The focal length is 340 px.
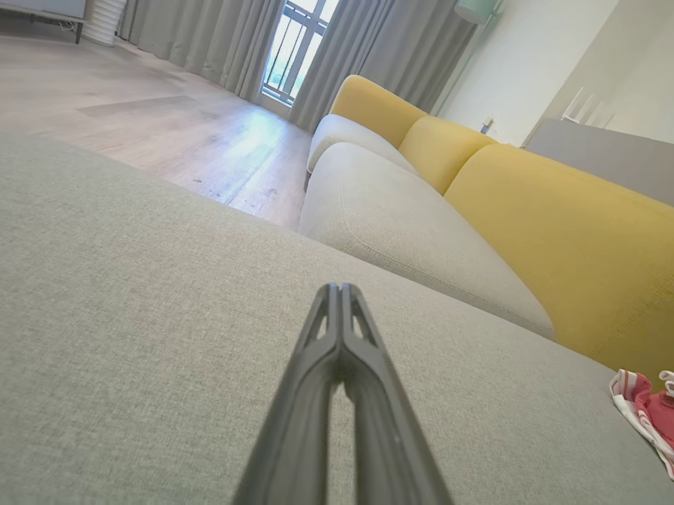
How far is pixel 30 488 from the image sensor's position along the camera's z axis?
0.391ft

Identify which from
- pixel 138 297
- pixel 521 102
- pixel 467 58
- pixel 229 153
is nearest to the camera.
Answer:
pixel 138 297

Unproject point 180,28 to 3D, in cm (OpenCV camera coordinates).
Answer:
(-145.4, -208.1, 319.1)

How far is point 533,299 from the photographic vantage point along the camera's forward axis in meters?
0.798

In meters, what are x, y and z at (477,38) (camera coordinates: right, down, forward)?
(1.278, -1.962, 3.160)

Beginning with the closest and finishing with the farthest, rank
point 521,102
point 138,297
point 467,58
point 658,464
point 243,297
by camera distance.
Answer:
point 138,297
point 243,297
point 658,464
point 521,102
point 467,58

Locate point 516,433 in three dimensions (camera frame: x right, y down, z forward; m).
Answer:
(0.145, 0.147, 0.266)

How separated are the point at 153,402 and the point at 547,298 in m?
0.942

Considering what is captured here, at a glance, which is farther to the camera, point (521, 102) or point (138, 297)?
point (521, 102)

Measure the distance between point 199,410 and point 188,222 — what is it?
0.663 feet

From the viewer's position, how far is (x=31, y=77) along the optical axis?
1.436m

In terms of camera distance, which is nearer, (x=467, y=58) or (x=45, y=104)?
(x=45, y=104)

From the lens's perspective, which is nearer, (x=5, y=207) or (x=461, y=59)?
(x=5, y=207)

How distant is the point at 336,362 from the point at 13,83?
1884 millimetres

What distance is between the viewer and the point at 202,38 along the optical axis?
10.668 ft

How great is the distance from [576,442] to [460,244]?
57.5 cm

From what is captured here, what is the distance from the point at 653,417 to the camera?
0.390 m

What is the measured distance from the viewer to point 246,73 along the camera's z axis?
3381 mm

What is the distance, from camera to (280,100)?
141.02 inches

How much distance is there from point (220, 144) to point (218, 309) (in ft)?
5.956

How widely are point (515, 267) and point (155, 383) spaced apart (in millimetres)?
1052

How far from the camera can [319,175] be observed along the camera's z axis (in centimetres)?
122.5

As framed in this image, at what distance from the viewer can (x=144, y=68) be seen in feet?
8.368
